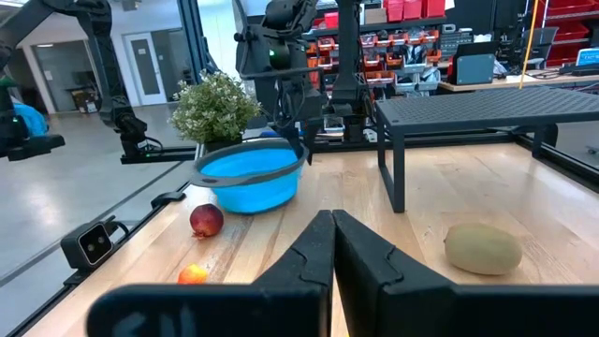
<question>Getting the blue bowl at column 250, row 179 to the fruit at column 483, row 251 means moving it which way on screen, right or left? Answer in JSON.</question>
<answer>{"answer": "right"}</answer>
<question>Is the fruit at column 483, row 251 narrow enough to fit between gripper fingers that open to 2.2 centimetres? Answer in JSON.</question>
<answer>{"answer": false}</answer>
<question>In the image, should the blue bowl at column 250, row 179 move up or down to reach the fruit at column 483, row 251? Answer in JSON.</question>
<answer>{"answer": "down"}</answer>
